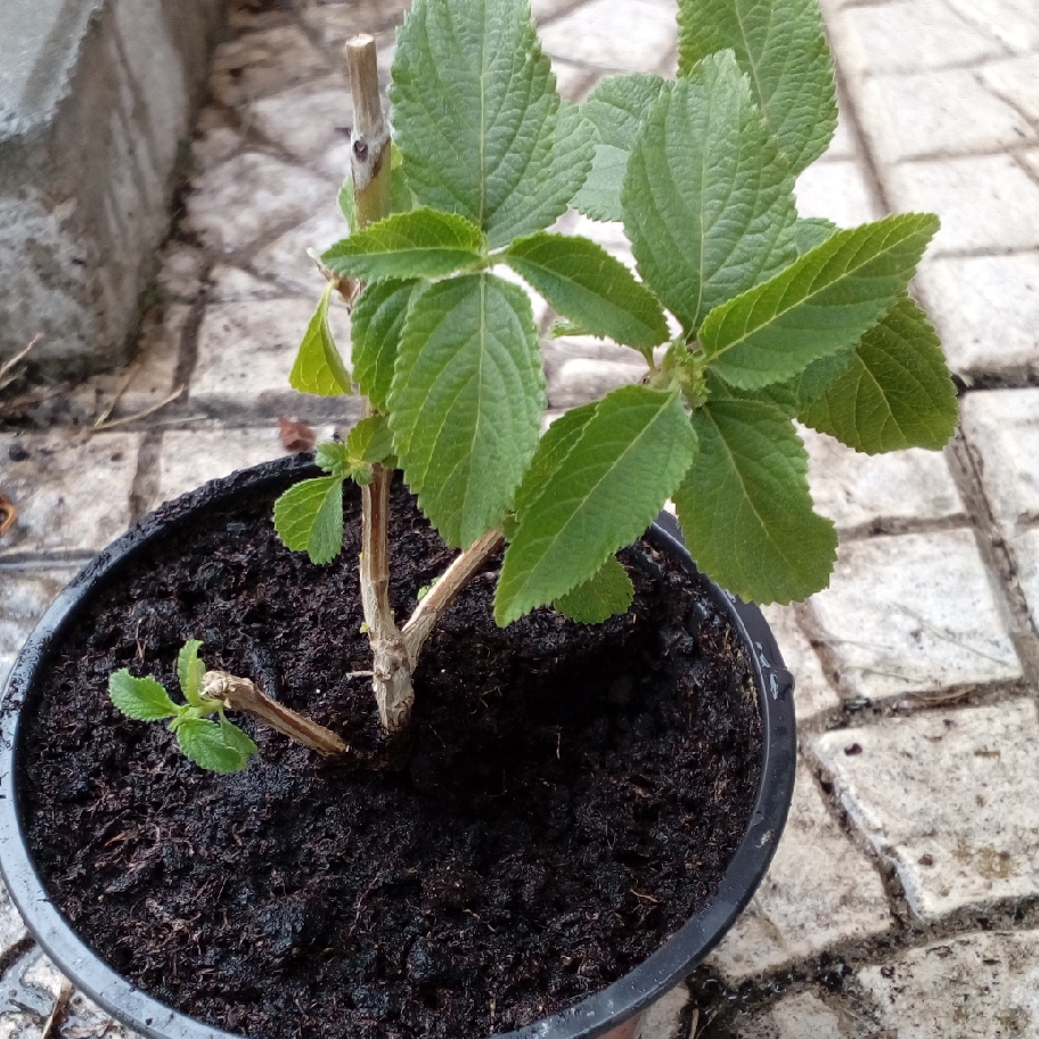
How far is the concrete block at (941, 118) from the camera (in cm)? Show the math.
Endpoints: (869, 82), (1034, 137)
Actual size ≈ 7.8 cm
Size in the image = sqrt((1034 - 869)^2 + (137 - 82)^2) = 174 px
Focal length ≈ 1490 px
Distance = focal length * actual size / size in the image = 1490 * 7.8 / 174 = 66.8 cm
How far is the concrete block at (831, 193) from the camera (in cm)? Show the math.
Endpoints: (795, 193), (870, 193)
Actual size ≈ 3.1 cm
Size in the image = 870 - 795 = 75 px
Distance = focal length * actual size / size in the image = 1490 * 3.1 / 75 = 61.6 cm
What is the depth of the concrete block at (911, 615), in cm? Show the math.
Endpoints: (803, 626), (993, 599)
Actual size ≈ 6.2 cm
Size in the image = sqrt((993 - 803)^2 + (626 - 599)^2) = 192 px
Distance = focal length * actual size / size in the image = 1490 * 6.2 / 192 = 48.1 cm
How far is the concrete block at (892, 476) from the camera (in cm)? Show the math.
Endpoints: (808, 481), (954, 481)
Actual size ≈ 5.0 cm
Size in the image = 954 - 808 = 146 px
Distance = focal length * actual size / size in the image = 1490 * 5.0 / 146 = 51.0 cm
